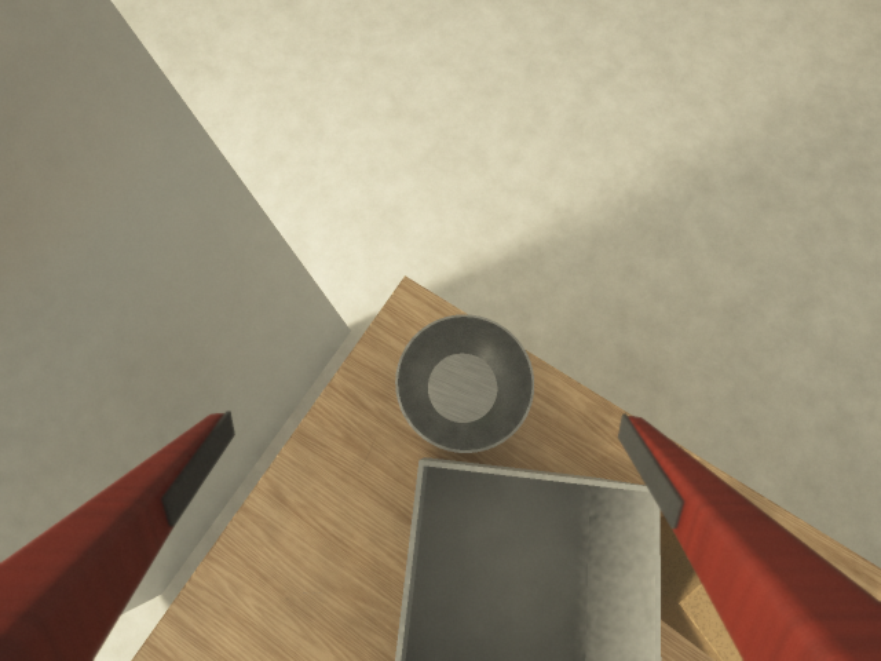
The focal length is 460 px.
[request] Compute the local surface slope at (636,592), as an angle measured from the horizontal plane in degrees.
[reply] 90
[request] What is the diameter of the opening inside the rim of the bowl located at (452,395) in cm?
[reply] 11.0
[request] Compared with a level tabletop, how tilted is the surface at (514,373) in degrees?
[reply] 54
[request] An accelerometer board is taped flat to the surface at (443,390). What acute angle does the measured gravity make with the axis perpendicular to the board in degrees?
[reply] 0
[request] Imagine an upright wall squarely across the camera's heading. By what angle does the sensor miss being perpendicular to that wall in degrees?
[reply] 15
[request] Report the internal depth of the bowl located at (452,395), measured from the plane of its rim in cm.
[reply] 3.9
